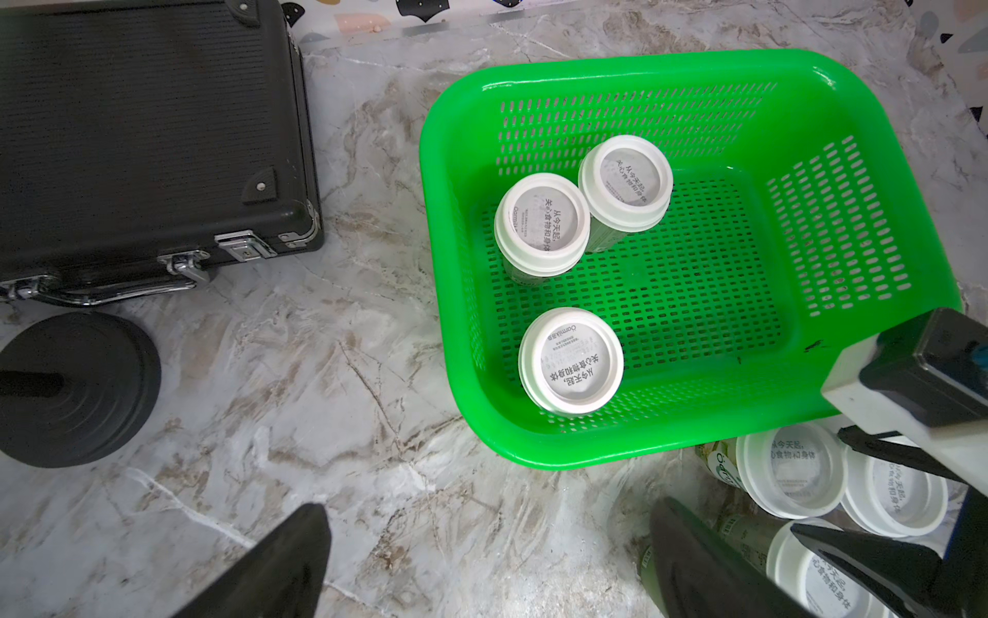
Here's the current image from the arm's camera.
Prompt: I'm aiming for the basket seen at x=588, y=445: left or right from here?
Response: right

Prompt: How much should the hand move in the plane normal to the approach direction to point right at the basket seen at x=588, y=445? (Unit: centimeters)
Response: right: 5.8, down: 6.5

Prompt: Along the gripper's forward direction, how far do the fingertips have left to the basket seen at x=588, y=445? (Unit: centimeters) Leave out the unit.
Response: 8.7

